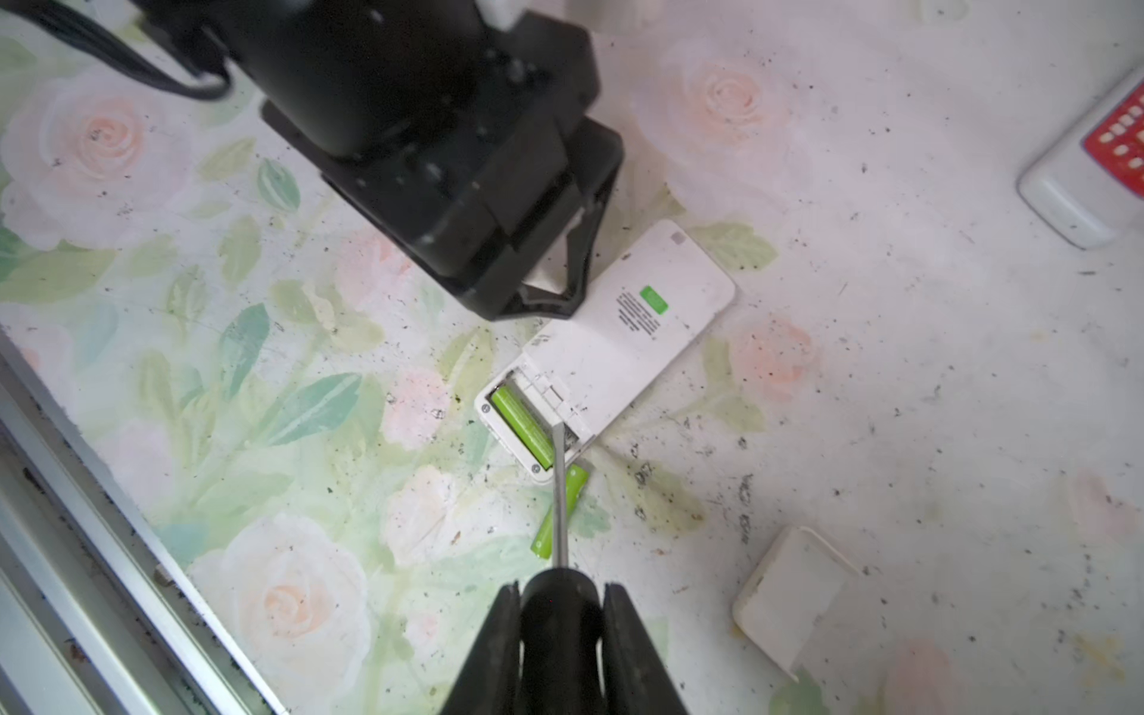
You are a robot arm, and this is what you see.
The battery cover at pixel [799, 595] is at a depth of 19.1 cm.
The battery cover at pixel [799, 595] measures 3.9 cm across.
